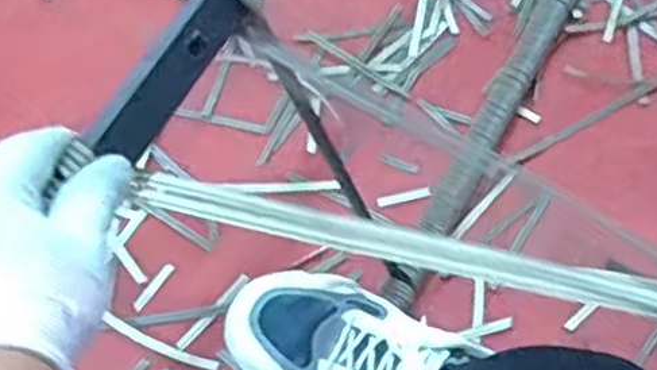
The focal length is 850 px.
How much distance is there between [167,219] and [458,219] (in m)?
0.26

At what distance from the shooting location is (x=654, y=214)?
79.8 cm

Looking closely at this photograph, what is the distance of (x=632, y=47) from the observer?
0.84 meters

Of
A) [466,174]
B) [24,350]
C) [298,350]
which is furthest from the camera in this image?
[466,174]

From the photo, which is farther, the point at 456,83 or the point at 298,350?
the point at 456,83

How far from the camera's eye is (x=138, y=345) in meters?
0.72

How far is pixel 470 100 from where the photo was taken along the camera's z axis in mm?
818

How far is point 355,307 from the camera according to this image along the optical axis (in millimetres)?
646

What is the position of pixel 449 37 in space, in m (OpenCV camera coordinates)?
(0.121, -0.147, 0.842)

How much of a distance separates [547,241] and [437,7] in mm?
259

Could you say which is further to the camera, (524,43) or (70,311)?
(524,43)

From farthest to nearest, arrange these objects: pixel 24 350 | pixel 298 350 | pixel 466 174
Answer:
pixel 466 174 → pixel 298 350 → pixel 24 350

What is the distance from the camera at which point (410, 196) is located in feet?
2.56

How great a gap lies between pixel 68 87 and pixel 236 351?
0.30m

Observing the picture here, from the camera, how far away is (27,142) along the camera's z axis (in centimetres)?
37.5

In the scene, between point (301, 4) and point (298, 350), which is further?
point (301, 4)

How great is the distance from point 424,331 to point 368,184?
0.601 ft

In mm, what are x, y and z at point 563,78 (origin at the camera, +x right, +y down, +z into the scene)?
(230, -104, 823)

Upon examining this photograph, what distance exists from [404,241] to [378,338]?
0.737ft

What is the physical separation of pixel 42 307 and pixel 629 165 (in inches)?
24.91

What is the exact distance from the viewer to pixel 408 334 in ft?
2.06

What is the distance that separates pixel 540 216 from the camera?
781 millimetres

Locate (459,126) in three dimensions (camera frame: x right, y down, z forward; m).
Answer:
(0.125, -0.056, 0.808)
